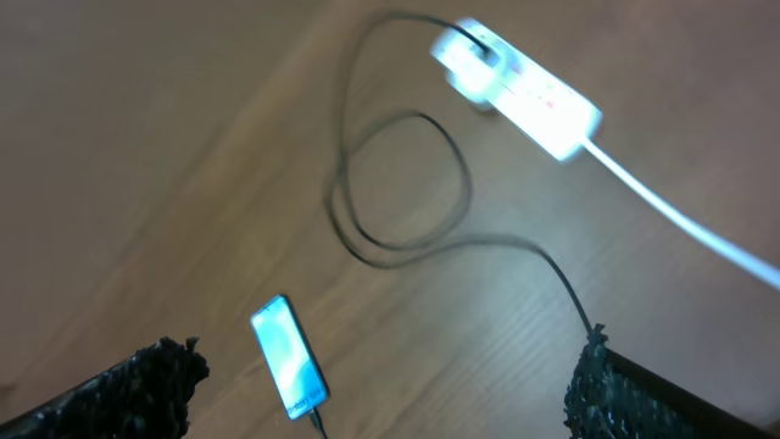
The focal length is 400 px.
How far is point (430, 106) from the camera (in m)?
0.52
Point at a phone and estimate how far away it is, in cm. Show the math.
Pixel: (296, 372)
Edge pixels: (268, 303), (311, 410)
Size in pixels = √((311 - 268)² + (410 - 303)²) = 115 px
Actual size ≈ 16.2 cm
Depth = focal length · actual size / size in pixels = 400 · 16.2 / 115 = 56.3 cm
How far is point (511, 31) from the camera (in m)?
0.48
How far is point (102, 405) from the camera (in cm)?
6.5
